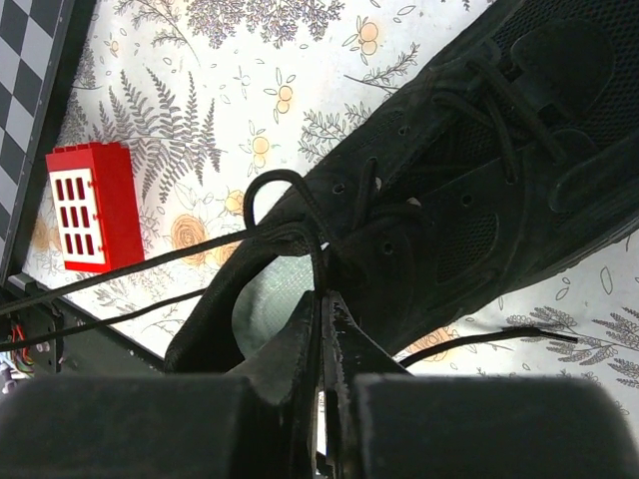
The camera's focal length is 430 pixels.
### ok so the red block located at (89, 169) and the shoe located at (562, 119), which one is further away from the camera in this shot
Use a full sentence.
Of the red block located at (89, 169) and the shoe located at (562, 119), the camera is farther from the red block.

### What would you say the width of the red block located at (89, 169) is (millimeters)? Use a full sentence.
The red block located at (89, 169) is approximately 67 mm in width.

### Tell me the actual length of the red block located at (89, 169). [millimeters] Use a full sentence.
The estimated length of the red block located at (89, 169) is 98 mm.

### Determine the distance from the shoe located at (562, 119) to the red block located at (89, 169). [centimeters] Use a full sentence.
The distance of the shoe located at (562, 119) from the red block located at (89, 169) is about 31.1 cm.

